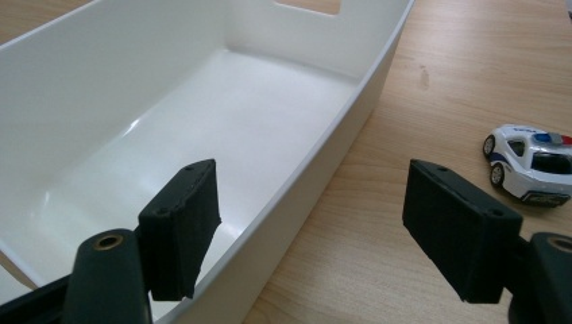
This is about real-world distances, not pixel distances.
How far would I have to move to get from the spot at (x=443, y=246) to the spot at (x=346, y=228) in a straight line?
That's roughly 11.3 centimeters.
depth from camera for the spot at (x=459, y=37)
About 32.6 centimeters from the camera.
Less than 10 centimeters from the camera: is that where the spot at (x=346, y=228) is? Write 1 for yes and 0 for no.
0
